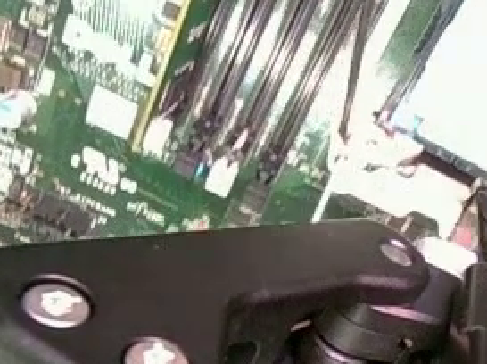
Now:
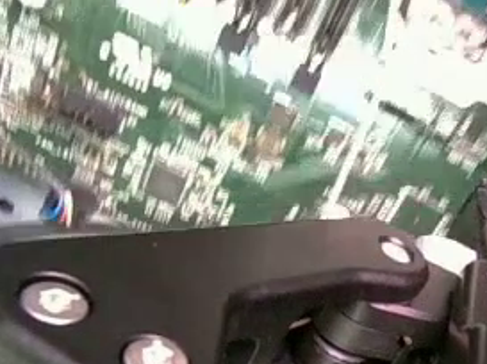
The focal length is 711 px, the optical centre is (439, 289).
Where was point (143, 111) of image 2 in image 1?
[112, 212]
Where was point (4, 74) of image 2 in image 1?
out of view
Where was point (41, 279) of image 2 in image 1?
on the gripper
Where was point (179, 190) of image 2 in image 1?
hidden
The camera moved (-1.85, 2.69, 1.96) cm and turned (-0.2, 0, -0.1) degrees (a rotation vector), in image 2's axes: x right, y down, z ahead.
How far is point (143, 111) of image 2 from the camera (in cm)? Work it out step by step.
Same point in image 1: (112, 212)
Lens distortion: small
Corrected for the turn = (112, 212) rotated by (0.2, 0, 0.1) degrees = (112, 209)
Disparity in y = 209 - 111 = 98 px
Pixels from centre = 209 - 289 = -80 px
Depth = (focal length * move down - pixels from centre * move ahead) / disparity = (711 * 2.69 - (-80) * 1.96) / 98 = (1912.59 - (-156.8)) / 98 = 2069.39 / 98 = 21.1 cm
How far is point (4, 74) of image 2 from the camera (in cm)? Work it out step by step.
Same point in image 1: out of view, so can't triangulate
Estimated depth: about 20.3 cm
